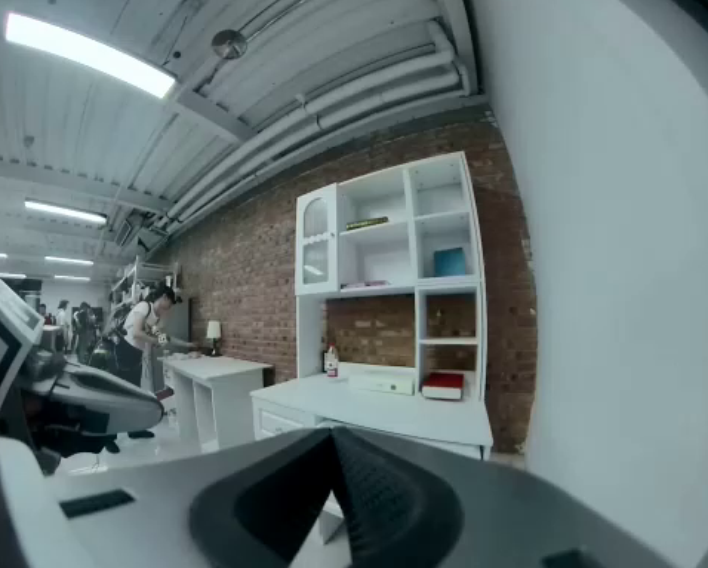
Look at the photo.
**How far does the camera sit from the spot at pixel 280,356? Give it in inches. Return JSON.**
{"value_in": 67.7}

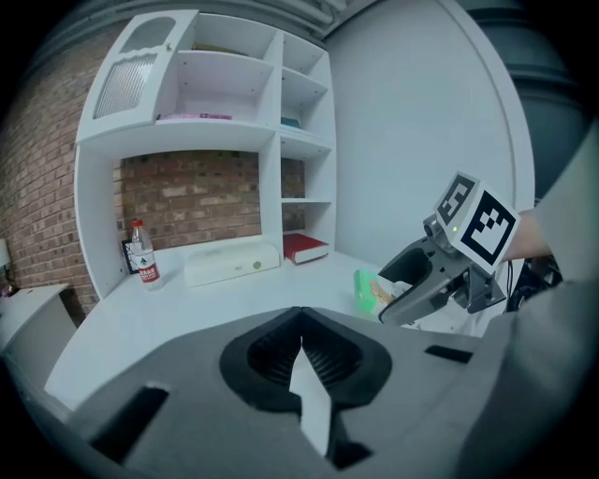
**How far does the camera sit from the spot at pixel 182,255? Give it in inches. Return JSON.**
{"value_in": 20.9}

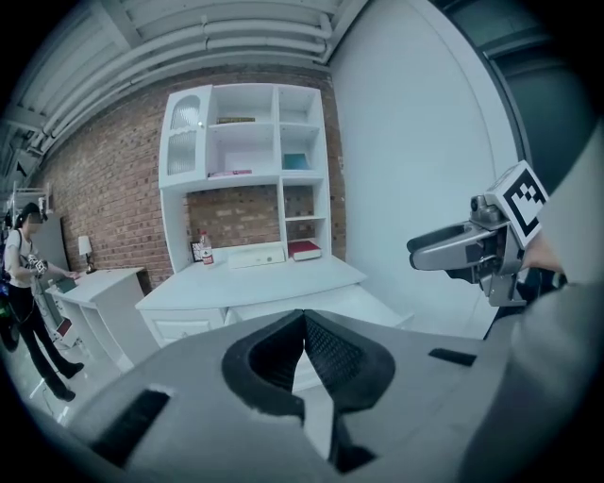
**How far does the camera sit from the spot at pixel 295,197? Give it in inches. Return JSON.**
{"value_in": 43.7}

